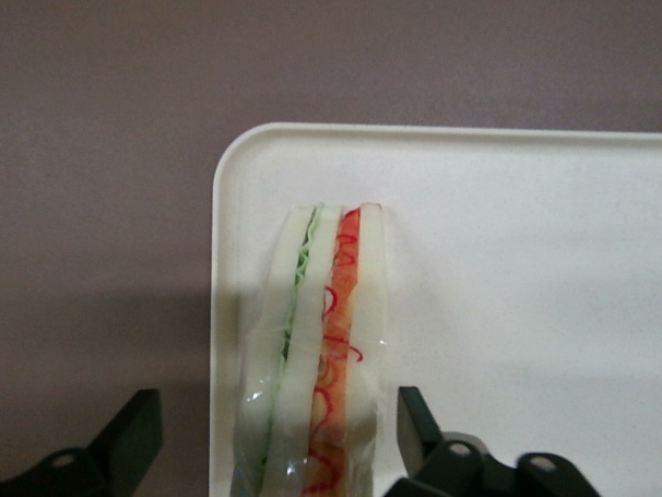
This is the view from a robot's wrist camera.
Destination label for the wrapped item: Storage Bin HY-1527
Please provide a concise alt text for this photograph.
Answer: A wrapped sandwich with green and reddish-orange fillings rests on a cream tray between two black gripper fingers.
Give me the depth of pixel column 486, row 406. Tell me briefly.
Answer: That's 22.7 cm.
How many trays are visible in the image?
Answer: One tray
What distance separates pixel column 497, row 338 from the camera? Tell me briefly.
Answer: Approximately 22.5 cm.
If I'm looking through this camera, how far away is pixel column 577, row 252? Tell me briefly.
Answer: Maybe 22.1 cm.
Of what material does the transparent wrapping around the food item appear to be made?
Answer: Clear plastic film
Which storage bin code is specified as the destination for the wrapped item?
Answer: The specified storage bin code is HY-1527.
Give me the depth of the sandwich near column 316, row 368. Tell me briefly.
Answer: The camera is 15.9 cm from the sandwich near column 316, row 368.
